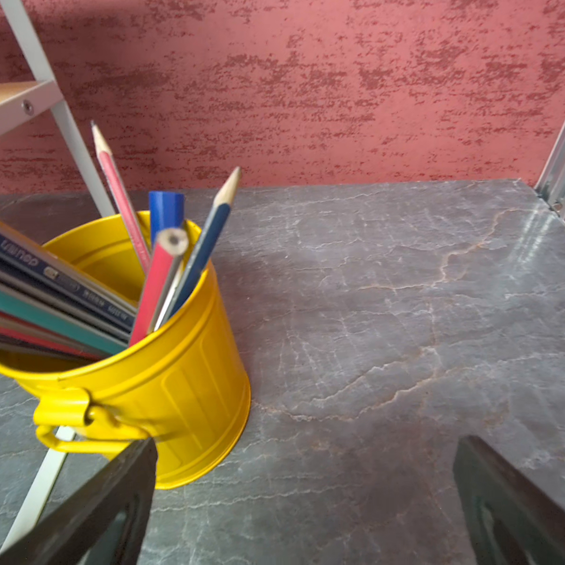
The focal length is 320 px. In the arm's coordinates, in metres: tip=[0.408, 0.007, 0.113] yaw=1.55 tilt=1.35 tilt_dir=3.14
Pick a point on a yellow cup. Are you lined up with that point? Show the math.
Yellow cup: at (169, 391)
Going straight down, the gripper lands at: (315, 551)
Error right in the picture ≈ -0.057 m
Error up in the picture ≈ 0.032 m
Picture right, in the arm's axes = (cos(yaw), sin(yaw)) = (cos(1.55), sin(1.55)) = (0.021, 1.000)
Picture up, in the arm's axes = (-sin(yaw), cos(yaw)) = (-1.000, 0.021)
Move = error right × picture right + error up × picture up = -0.057 × (0.021, 1.000) + 0.032 × (-1.000, 0.021) = (-0.033, -0.056) m
New position = tip + move = (0.408, 0.007) + (-0.033, -0.056) = (0.375, -0.049) m
Distance to move = √((-0.033)² + (-0.056)²) = 0.065 m
Lined up (within 0.02 m)? 0.065 ≥ 0.02, so no
